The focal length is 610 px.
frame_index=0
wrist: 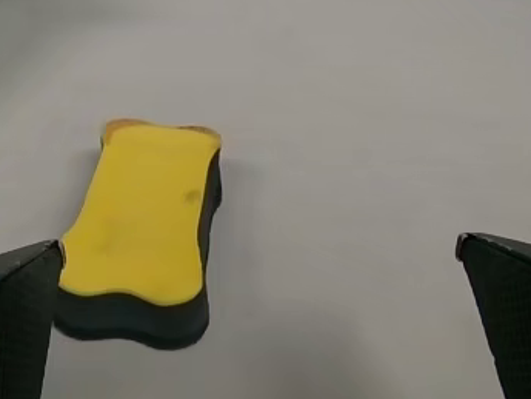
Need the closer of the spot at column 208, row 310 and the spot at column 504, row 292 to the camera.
the spot at column 504, row 292
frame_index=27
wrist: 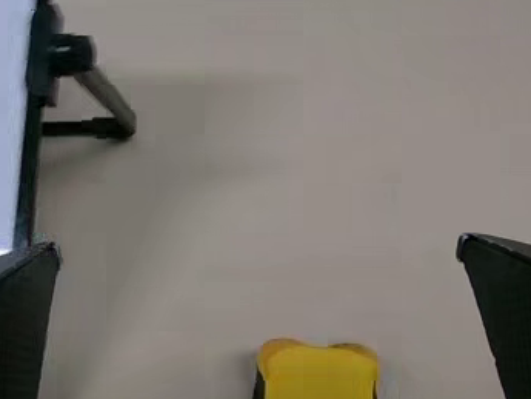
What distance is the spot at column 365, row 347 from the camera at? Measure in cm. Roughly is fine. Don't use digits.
twenty centimetres
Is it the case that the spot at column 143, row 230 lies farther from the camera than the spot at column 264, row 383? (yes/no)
yes
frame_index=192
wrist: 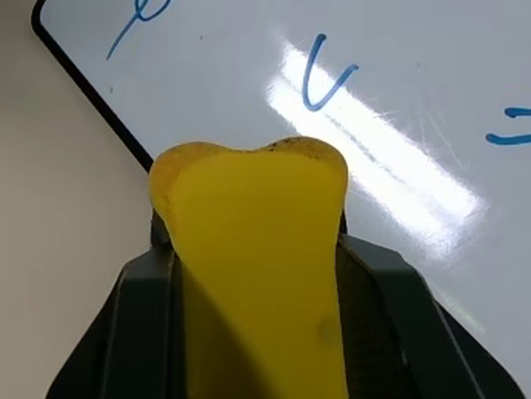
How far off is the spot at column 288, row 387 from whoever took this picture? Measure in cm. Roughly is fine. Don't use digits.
nine centimetres
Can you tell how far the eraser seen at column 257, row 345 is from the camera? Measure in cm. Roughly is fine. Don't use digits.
nine centimetres
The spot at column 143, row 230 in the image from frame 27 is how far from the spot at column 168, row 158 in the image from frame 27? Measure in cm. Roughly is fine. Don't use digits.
five centimetres
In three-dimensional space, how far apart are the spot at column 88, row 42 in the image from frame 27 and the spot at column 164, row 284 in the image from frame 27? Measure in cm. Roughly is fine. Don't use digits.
ten centimetres
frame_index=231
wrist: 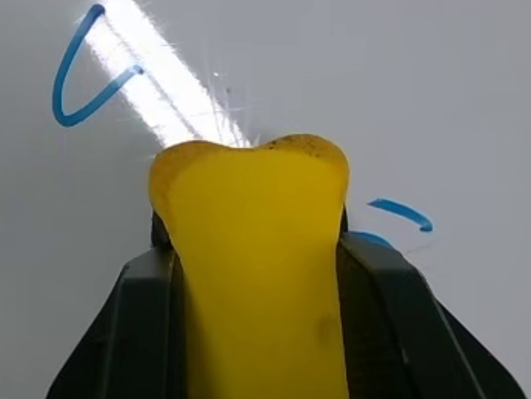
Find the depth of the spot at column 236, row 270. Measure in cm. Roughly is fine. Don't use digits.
nine centimetres
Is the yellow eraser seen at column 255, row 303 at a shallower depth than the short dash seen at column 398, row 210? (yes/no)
yes
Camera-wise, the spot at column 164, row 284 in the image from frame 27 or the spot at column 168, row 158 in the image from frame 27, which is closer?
the spot at column 164, row 284 in the image from frame 27
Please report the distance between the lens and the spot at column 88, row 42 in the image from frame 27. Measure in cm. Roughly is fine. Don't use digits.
twenty-two centimetres
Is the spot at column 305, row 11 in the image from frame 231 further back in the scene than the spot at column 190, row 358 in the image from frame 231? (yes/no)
yes
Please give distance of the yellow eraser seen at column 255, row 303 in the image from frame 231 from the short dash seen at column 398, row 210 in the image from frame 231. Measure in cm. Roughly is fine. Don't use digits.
six centimetres
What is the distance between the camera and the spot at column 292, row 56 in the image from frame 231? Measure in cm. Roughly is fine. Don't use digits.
fifteen centimetres
